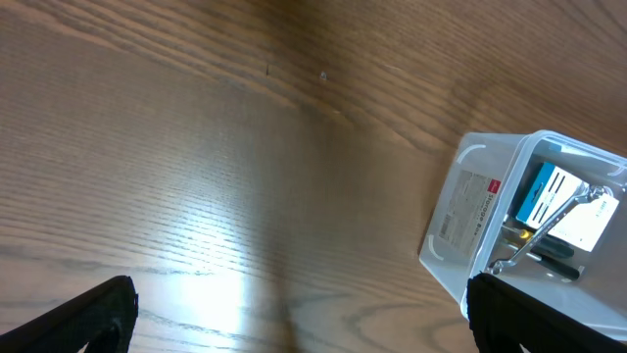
[request] Distance, the surface at x=553, y=236 to the surface at x=183, y=132?
[reply] 45.3 centimetres
[request] How far does the camera sit from the surface at x=10, y=58?
[reply] 24.5 centimetres
[request] Which lies at a shorter distance from the camera: the surface at x=183, y=132 or the surface at x=104, y=295?
[reply] the surface at x=104, y=295
[request] I want to know how far the surface at x=237, y=155 is from the surface at x=10, y=58.
[reply] 18.7 centimetres
